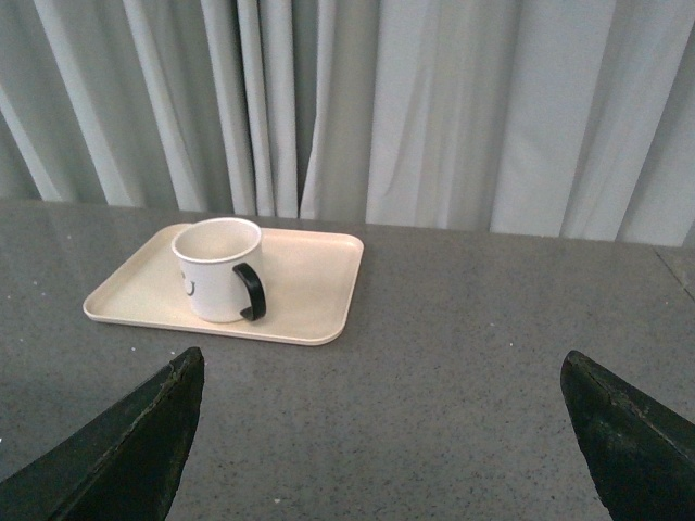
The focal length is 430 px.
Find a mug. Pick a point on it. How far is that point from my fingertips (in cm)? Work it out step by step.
Where the fingertips would meet: at (381, 362), depth ~ 10.0 cm
Mug: at (218, 250), depth ~ 50.9 cm
Forward = object depth - fingertip depth = 50.9 - 10.0 = 40.9 cm
Right of the fingertips ~ -16.0 cm
Down from the fingertips ~ -4.1 cm
Total distance = sqrt(forward**2 + right**2 + down**2) = sqrt(40.9**2 + (-16.0)**2 + (-4.1)**2) = 44.1 cm
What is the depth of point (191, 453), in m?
0.347
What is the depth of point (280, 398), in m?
0.393
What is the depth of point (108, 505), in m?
0.066
